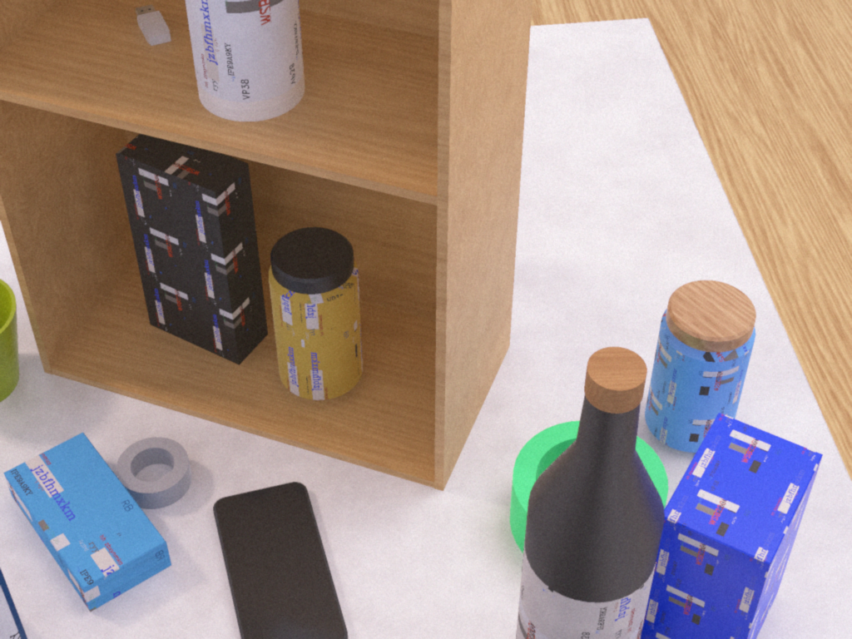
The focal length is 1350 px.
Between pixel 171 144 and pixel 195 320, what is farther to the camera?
pixel 195 320

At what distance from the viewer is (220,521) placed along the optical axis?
96.7cm

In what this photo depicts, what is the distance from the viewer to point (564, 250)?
118.3 centimetres

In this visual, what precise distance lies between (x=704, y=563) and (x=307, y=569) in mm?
284

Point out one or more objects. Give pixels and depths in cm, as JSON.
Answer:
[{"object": "bottle", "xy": [594, 517], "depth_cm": 71.8}, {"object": "USB stick", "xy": [152, 25], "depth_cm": 91.6}]

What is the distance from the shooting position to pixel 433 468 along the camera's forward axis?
100.3 centimetres

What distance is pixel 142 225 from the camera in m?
1.023

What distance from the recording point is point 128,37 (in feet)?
3.014

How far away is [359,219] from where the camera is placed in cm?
106.4

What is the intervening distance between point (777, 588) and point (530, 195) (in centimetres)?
45.8

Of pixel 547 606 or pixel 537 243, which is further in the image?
pixel 537 243

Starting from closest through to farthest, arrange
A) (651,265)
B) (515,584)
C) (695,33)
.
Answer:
(515,584) < (651,265) < (695,33)

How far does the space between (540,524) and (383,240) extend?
0.385m

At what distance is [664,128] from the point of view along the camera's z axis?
4.290 feet

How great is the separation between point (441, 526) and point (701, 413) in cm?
20.6

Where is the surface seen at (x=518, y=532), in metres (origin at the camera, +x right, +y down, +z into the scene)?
(0.065, 0.150, 0.952)

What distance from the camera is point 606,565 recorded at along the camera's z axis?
28.68 inches

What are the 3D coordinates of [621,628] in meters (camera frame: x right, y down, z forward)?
(0.113, 0.178, 0.781)
